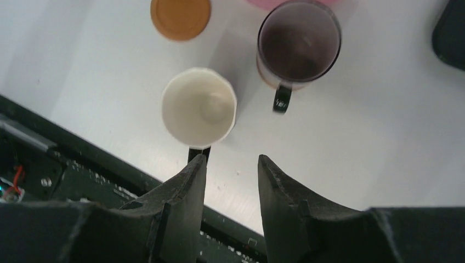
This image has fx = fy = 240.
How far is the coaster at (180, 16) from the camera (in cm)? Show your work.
Physical span: about 8.6 cm
Edges: (152, 20), (208, 20)
Apparent span = 208 - 152 = 56 px
Distance from the camera = focal length * physical span / apparent span = 240 * 8.6 / 56 = 36.9 cm
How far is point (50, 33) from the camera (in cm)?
37.1
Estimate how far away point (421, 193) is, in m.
0.340
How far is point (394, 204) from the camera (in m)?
0.345
